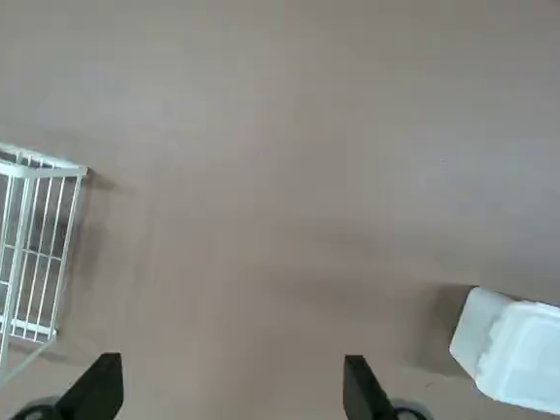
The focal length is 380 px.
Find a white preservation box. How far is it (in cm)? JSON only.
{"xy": [507, 344], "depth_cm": 53.6}
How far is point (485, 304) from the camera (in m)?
0.589
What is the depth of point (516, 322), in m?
0.530
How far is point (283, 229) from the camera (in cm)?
63.4
